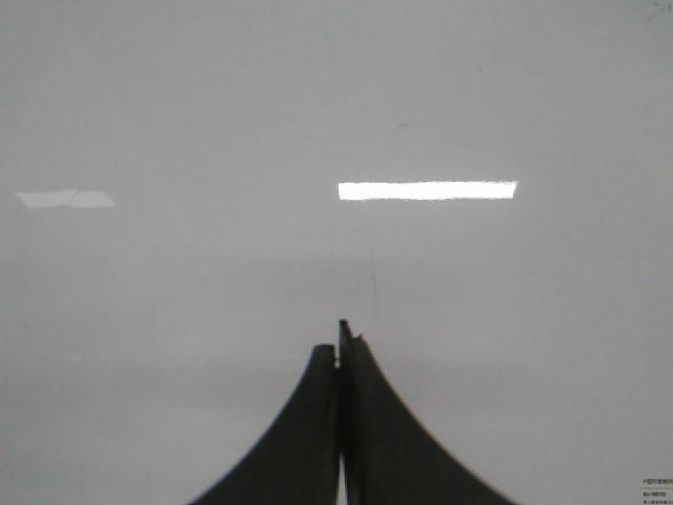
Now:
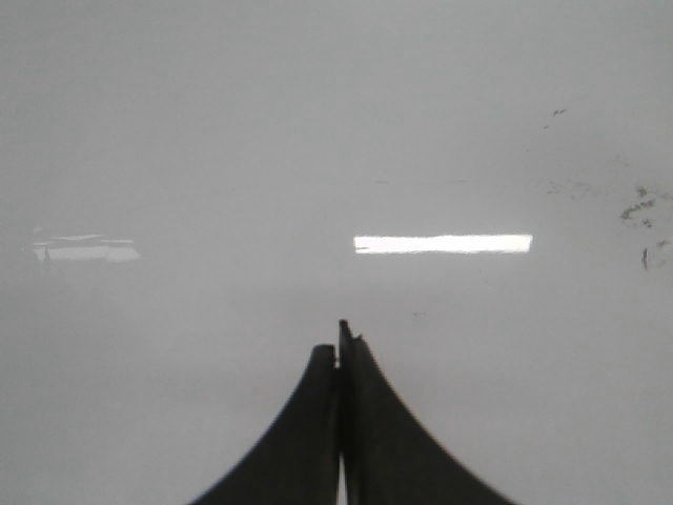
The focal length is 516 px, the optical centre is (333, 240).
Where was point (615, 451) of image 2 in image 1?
[633, 274]
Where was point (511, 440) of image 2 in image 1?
[510, 264]
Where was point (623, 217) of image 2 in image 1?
out of view
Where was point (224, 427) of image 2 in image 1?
[170, 263]
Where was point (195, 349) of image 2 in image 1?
[133, 174]
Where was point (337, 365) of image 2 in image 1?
on the gripper
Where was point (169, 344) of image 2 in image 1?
[102, 169]
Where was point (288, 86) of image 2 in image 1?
out of view
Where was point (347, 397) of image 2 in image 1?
on the gripper
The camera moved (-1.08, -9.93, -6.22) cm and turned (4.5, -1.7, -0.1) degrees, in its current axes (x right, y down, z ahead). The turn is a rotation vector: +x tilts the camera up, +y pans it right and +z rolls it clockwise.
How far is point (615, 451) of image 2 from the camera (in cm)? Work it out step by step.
Same point in image 1: (633, 274)
Lens distortion: small
Without the rotation = (633, 274) rotated by (-4.5, 1.7, 0.1) degrees = (656, 317)
Disparity in y = 317 - 451 = -134 px
Pixels from centre = 317 - 240 = 77 px
Depth = (focal length * move down - pixels from centre * move ahead) / disparity = (516 * (-9.93) - 77 * (-6.22)) / (-134) = (-5123.88 - (-478.94)) / (-134) = -4644.94 / (-134) = 34.7 cm
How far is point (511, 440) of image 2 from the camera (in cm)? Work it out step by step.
Same point in image 1: (510, 264)
Lens distortion: small
Without the rotation = (510, 264) rotated by (-4.5, 1.7, 0.1) degrees = (529, 306)
Disparity in y = 306 - 440 = -134 px
Pixels from centre = 306 - 240 = 66 px
Depth = (focal length * move down - pixels from centre * move ahead) / disparity = (516 * (-9.93) - 66 * (-6.22)) / (-134) = (-5123.88 - (-410.52)) / (-134) = -4713.36 / (-134) = 35.2 cm
